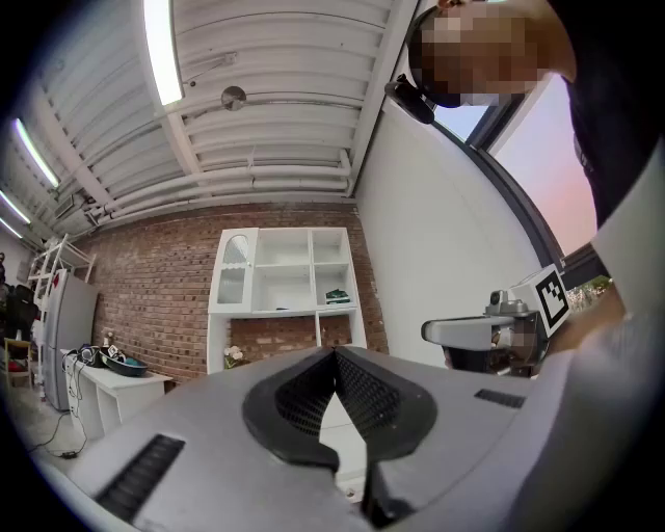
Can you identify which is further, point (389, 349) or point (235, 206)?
point (235, 206)

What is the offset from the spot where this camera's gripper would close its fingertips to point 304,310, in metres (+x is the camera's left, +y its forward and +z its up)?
(0.195, 0.883, -0.238)

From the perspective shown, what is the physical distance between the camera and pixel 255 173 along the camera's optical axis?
133.1cm

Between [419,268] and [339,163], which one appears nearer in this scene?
[419,268]

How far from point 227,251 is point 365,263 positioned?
1.262m

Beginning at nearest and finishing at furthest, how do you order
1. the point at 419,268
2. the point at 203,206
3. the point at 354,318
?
the point at 419,268 < the point at 354,318 < the point at 203,206

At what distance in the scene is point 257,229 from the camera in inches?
46.12

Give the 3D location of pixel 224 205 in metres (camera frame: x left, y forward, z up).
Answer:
(1.346, 1.649, 0.751)

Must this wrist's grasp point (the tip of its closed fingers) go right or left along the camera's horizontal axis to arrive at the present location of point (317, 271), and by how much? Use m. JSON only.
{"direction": "left", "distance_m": 0.140}

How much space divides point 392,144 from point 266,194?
1373 millimetres

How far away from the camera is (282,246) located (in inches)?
56.01

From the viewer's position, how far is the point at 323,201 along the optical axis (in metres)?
1.879

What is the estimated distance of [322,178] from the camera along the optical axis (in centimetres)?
165.9

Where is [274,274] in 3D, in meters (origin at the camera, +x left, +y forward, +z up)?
(0.476, 1.225, -0.075)

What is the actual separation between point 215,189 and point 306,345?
1.829m

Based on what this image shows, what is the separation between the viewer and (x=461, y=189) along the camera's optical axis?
23.74 inches

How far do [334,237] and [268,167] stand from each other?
0.963 meters

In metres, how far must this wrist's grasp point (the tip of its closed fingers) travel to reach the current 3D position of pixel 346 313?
1.124

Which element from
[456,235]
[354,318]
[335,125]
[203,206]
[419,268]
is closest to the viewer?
[456,235]

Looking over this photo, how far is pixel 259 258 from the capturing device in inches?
47.17

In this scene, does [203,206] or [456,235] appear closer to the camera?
[456,235]

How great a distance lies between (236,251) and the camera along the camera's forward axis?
107.6 cm

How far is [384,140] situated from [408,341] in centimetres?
173.9

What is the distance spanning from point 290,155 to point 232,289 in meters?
1.613

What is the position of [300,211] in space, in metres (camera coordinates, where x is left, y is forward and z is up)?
(0.380, 1.746, 0.631)

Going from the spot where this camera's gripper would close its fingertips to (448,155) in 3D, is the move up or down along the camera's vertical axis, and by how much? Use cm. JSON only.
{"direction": "up", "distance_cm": 65.5}

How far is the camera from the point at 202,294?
118.6cm
